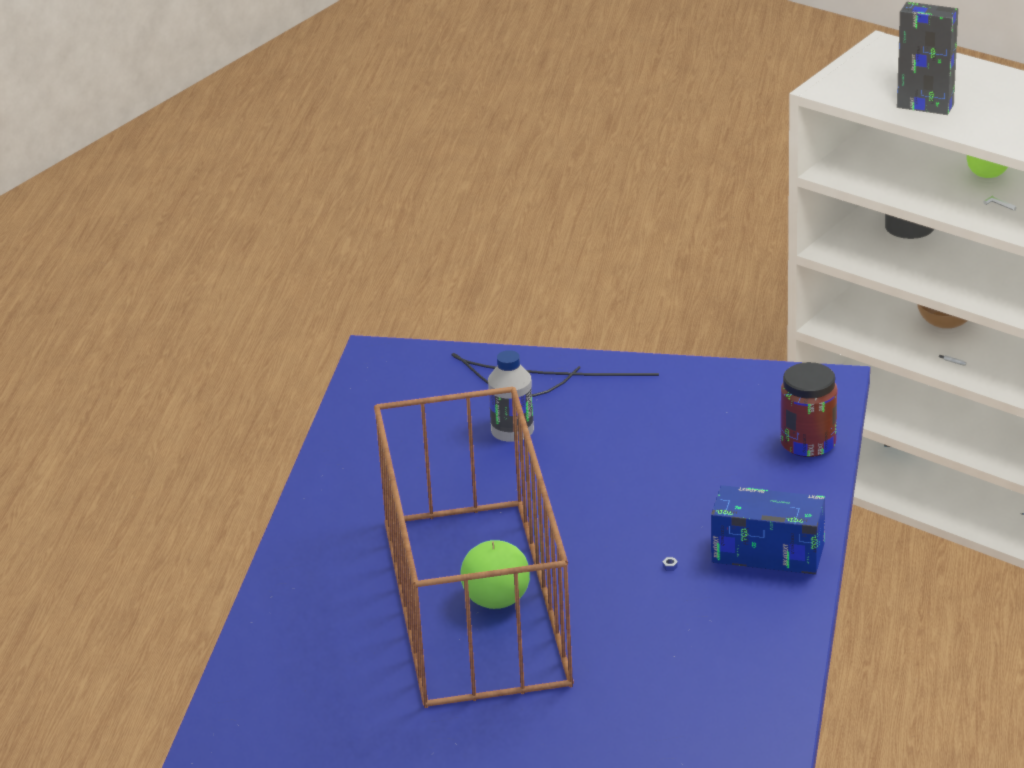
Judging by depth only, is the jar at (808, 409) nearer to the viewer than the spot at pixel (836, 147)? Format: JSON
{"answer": true}
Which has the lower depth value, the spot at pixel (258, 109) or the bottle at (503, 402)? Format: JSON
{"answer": "bottle at (503, 402)"}
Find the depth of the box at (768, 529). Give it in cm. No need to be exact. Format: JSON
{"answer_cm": 332}
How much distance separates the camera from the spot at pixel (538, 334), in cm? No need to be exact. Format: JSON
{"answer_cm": 558}
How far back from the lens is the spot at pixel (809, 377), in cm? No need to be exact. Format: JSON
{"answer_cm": 351}
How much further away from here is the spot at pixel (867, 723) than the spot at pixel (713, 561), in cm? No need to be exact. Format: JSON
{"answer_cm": 116}
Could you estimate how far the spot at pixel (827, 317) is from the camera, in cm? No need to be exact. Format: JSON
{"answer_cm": 496}
